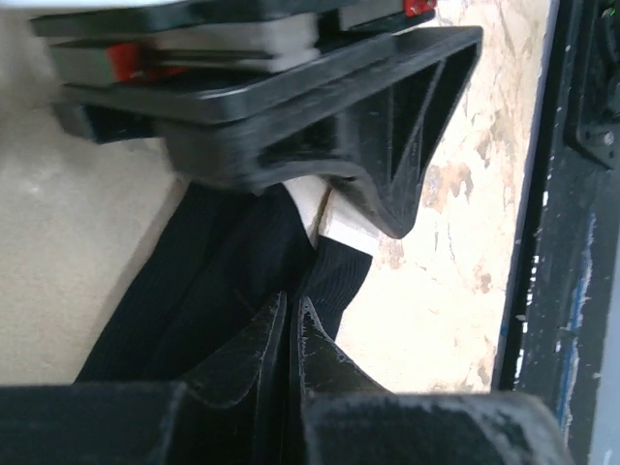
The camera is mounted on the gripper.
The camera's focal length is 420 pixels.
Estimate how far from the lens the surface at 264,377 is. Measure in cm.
8.0 centimetres.
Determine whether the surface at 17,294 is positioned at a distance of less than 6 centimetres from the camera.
No.
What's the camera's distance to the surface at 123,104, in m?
0.074 metres.
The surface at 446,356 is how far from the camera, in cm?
23.8 centimetres.
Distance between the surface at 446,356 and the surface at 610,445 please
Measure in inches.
8.9 inches.
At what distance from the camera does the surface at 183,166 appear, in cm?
7.2 centimetres.
